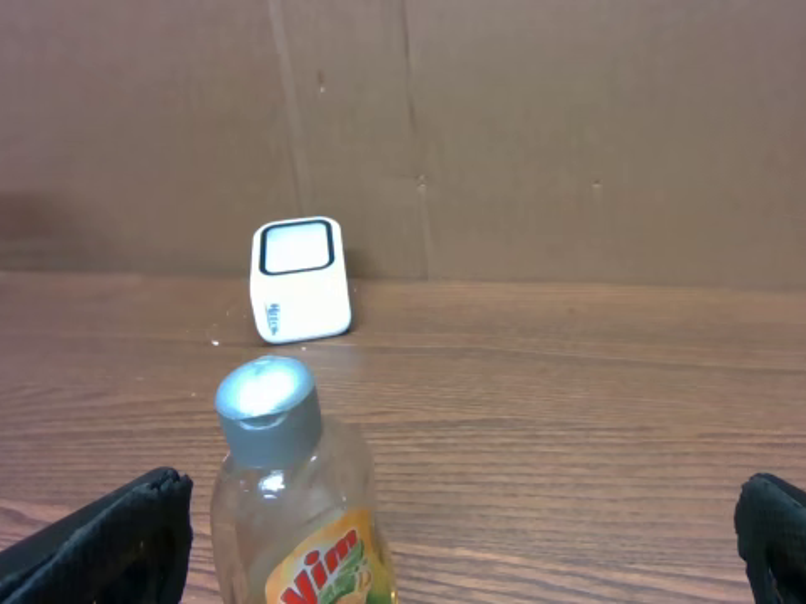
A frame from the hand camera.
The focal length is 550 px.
Operator: If the camera's near clipping plane were pushed steadily outward, which of the bottle at pixel column 301, row 552 or the white barcode scanner would get clipped first?
Robot: The bottle
Operator: If the white barcode scanner were perfectly sharp in this shot, would any blur on the bottle at pixel column 301, row 552 come from it being in front of the focus or behind the focus?
Robot: In front of the focus
